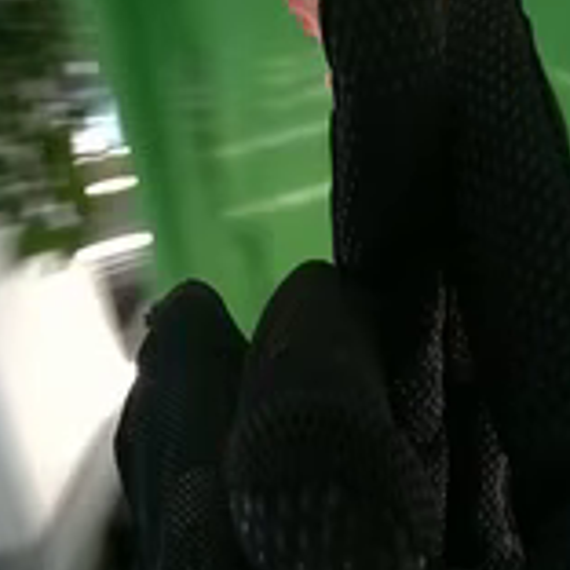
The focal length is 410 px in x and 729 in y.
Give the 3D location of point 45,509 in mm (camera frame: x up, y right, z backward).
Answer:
(-809, -1509, -2776)

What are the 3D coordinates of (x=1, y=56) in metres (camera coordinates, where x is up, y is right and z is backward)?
(0.678, -1.490, -2.427)

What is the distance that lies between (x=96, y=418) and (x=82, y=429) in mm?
150

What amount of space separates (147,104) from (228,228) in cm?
30.5

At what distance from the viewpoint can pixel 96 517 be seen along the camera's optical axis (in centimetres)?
291.2

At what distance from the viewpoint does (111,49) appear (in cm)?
123.8

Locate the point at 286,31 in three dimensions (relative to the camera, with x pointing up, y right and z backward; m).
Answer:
(0.413, 0.010, -1.226)

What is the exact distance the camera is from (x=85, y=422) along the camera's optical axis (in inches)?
124.41

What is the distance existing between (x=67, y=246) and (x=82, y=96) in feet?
1.75

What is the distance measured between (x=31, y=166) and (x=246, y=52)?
1910 millimetres

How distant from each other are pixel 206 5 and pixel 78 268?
2284 millimetres

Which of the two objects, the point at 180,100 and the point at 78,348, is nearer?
the point at 180,100

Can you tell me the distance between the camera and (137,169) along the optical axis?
51.59 inches

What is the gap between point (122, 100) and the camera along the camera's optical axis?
1271 millimetres

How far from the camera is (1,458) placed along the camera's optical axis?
8.571ft

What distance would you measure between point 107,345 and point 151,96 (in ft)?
7.90

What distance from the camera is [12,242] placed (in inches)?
102.27

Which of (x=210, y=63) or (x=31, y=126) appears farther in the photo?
(x=31, y=126)

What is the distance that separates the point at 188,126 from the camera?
1.30 meters

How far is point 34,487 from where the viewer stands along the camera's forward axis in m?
2.71
